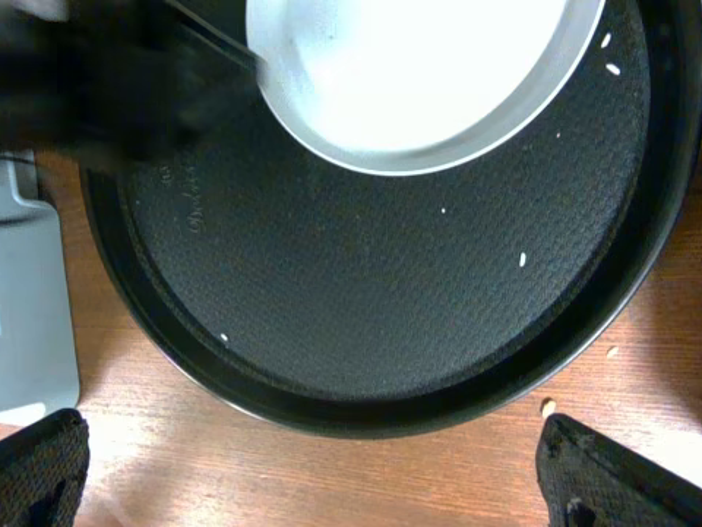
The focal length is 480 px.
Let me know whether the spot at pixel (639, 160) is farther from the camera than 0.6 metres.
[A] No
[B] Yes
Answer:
A
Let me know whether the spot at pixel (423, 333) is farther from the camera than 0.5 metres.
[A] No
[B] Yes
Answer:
A
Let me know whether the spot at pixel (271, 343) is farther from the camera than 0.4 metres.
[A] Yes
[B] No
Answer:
B
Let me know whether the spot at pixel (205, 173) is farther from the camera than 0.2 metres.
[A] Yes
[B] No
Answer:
A
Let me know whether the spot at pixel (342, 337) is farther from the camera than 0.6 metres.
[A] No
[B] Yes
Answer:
A
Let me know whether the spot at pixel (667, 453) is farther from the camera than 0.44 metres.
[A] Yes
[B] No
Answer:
B
